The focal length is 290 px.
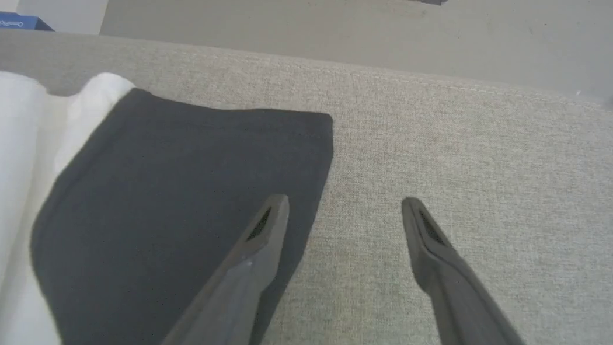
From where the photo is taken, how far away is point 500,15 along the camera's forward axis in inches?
21.65

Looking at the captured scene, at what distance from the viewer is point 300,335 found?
121 millimetres

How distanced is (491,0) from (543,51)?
0.15 metres

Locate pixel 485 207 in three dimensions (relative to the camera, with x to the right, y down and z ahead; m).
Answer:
(0.091, 0.018, 0.139)

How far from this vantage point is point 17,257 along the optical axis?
0.432 ft

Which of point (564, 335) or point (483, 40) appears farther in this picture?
point (483, 40)

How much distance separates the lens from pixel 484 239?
5.31 inches

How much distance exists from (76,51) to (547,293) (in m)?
0.30

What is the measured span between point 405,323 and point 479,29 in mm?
627

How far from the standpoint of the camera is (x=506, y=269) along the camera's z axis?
13.2 centimetres

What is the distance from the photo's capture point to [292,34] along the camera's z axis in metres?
0.54

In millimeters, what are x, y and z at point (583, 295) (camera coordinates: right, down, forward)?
(140, 62, 129)

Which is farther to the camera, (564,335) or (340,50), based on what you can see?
(340,50)

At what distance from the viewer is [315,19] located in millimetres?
549

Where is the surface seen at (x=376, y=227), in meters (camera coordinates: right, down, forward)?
(0.033, 0.026, 0.133)

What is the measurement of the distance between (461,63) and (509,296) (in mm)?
526

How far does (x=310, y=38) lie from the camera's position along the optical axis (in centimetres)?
54.2

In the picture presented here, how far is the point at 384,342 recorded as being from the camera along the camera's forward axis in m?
0.12

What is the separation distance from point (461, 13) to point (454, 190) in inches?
22.67

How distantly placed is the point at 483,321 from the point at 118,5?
72.3cm

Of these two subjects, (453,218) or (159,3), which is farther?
(159,3)
